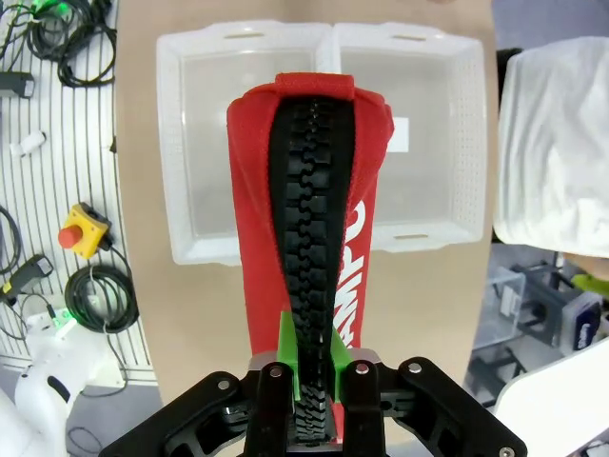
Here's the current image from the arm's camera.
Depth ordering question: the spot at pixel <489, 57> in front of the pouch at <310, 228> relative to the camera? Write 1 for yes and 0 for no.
0
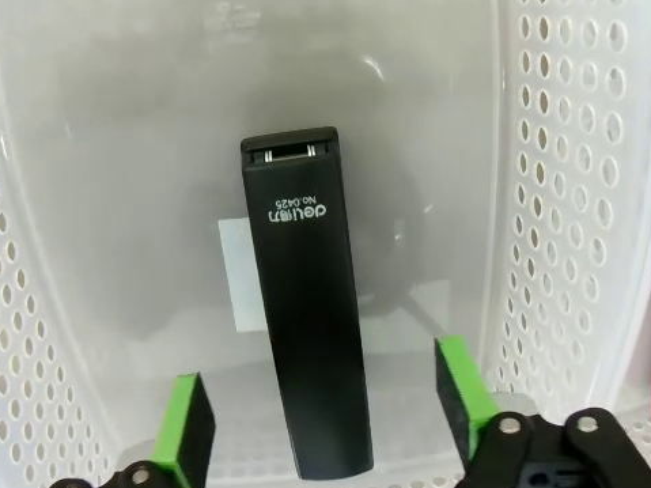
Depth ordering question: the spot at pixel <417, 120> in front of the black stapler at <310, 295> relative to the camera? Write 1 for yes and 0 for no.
0
